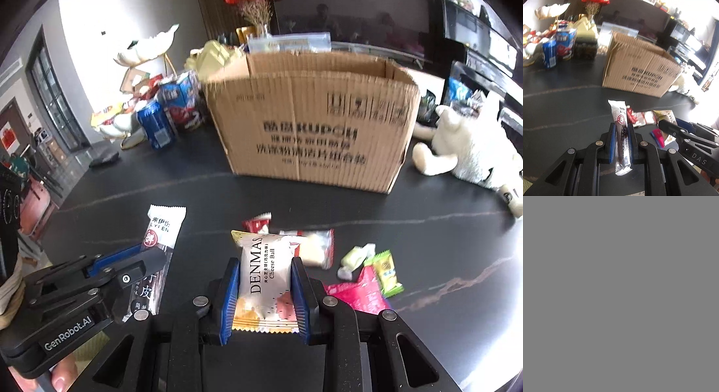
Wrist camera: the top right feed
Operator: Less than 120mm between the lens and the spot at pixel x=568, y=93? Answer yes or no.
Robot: no
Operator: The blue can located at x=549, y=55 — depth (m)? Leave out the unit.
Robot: 0.229
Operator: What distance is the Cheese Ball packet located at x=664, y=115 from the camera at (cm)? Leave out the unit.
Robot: 14.8
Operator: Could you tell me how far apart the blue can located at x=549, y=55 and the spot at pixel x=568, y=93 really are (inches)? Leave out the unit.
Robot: 7.0
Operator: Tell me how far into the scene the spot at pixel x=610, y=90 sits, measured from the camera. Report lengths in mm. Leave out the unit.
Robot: 289
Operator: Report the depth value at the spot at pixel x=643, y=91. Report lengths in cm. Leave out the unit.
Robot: 31.4
